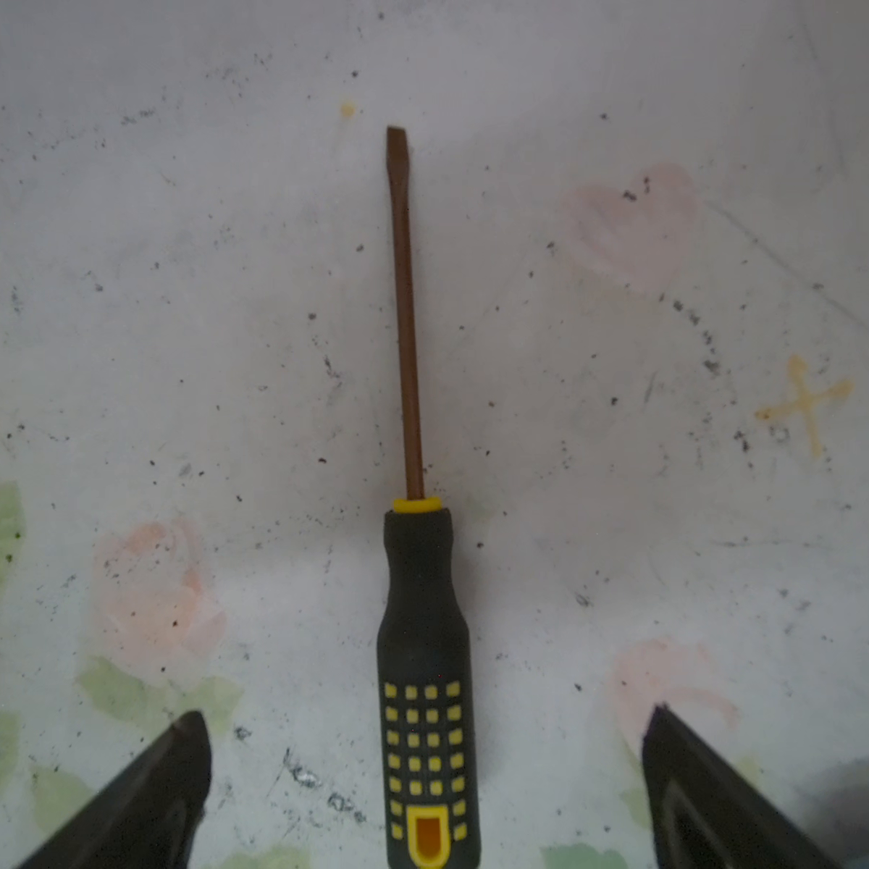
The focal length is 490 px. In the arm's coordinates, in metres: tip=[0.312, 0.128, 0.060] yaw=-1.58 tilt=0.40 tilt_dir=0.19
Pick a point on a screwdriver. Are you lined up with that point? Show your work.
Screwdriver: at (421, 641)
Where the gripper would land: (439, 657)
Offset right in the image ≈ -0.005 m
Offset up in the image ≈ 0.004 m
Image right, in the arm's axes = (cos(yaw), sin(yaw)) = (cos(-1.58), sin(-1.58)) = (-0.009, -1.000)
Image up, in the arm's axes = (-sin(yaw), cos(yaw)) = (1.000, -0.009)
Move = offset right · image right + offset up · image up = -0.005 · (-0.009, -1.000) + 0.004 · (1.000, -0.009) = (0.004, 0.005) m
Goal = tip + move = (0.312, 0.128) + (0.004, 0.005) = (0.316, 0.133) m
Length of the move = √(0.004² + 0.005²) = 0.006 m
Lined up (within 0.02 m)? 0.006 < 0.02, so yes
